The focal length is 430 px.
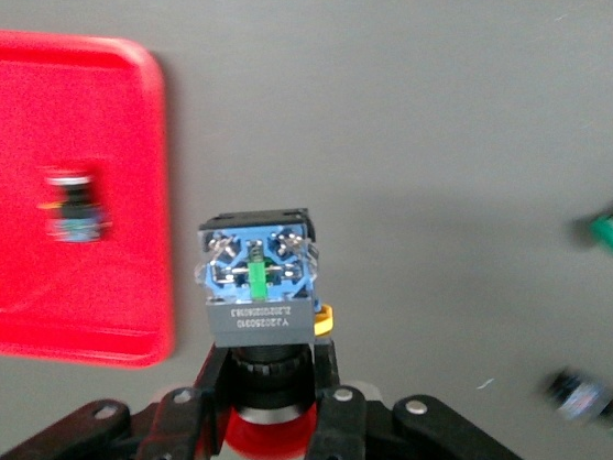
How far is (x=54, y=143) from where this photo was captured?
41.3cm

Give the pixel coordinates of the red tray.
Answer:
[12, 118]

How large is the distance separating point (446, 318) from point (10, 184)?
474mm

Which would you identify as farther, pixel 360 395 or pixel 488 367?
pixel 488 367

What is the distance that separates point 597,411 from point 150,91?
1.791 feet

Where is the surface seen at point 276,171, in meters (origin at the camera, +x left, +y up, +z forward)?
(0.029, 0.057, 0.411)

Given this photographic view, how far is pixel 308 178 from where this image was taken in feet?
1.351

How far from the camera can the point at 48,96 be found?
0.397 m

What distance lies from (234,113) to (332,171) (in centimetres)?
10.6

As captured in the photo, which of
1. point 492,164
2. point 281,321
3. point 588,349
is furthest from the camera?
point 588,349

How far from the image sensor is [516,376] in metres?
0.472

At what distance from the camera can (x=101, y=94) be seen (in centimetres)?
39.3

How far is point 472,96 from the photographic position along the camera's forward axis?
0.378m

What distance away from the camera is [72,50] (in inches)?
14.30

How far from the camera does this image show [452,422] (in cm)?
10.6

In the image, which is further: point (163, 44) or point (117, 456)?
point (163, 44)

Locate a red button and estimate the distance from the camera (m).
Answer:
(260, 283), 0.128 m

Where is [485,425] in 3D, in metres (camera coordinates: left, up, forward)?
(-0.207, -0.225, 0.496)

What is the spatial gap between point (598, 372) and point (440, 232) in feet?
0.789
